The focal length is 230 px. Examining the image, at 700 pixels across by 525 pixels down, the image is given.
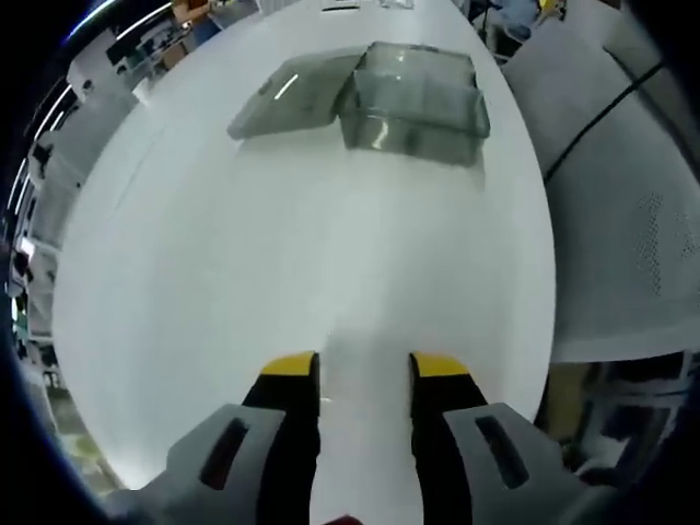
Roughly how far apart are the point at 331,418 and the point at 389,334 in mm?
71

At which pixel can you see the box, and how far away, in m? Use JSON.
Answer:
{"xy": [416, 98], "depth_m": 0.169}

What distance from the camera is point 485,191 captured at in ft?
0.551

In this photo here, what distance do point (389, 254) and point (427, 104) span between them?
0.463 ft

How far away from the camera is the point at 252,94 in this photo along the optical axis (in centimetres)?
24.4

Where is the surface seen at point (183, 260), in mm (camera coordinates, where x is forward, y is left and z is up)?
(171, 165, -5)

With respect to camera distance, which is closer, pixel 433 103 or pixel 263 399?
pixel 263 399

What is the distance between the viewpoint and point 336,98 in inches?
6.24

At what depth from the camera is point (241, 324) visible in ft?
0.492

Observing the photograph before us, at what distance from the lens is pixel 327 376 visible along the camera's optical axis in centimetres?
13.6

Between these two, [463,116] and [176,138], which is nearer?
[463,116]

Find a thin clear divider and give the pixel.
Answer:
(361,339)

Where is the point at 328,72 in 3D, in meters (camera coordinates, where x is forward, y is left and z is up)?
(0.208, 0.037, 0.213)

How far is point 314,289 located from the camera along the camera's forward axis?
6.08 inches

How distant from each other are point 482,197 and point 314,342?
168mm

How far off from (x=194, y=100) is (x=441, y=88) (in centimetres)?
43.2

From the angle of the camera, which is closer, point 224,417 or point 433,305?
point 224,417

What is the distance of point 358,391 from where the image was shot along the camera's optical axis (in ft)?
0.432

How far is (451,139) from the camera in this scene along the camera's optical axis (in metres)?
0.147
